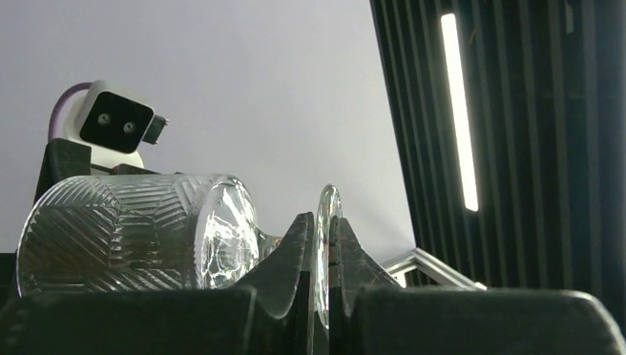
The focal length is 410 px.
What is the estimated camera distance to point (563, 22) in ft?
5.579

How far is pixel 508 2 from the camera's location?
6.236 feet

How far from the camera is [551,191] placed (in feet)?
6.484

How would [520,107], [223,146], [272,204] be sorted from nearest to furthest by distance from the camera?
[223,146]
[272,204]
[520,107]

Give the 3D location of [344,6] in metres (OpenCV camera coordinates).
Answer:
(0.063, -0.342, 0.817)

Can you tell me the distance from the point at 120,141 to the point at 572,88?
1.954m

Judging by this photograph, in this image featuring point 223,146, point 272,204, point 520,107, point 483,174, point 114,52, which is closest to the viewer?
point 114,52

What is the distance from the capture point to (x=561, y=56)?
1747 millimetres

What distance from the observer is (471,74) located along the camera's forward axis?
2211mm

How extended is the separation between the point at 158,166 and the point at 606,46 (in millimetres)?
1757

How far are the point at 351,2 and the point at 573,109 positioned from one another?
1.428 m

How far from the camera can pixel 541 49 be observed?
1818mm

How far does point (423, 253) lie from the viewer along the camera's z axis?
3.177 ft

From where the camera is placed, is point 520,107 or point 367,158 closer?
point 367,158

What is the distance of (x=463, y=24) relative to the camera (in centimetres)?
216.7

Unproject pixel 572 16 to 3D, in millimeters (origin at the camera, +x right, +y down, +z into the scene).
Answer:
(1081, -671, 1663)

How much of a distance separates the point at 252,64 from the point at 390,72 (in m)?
2.273

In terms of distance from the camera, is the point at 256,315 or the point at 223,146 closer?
the point at 256,315

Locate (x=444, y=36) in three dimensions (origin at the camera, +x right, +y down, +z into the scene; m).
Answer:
(0.738, -0.789, 2.277)

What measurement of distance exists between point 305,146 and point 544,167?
5.250 ft

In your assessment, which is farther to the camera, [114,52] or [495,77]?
[495,77]

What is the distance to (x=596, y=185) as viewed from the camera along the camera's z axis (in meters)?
1.770

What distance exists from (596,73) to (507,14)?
508 millimetres
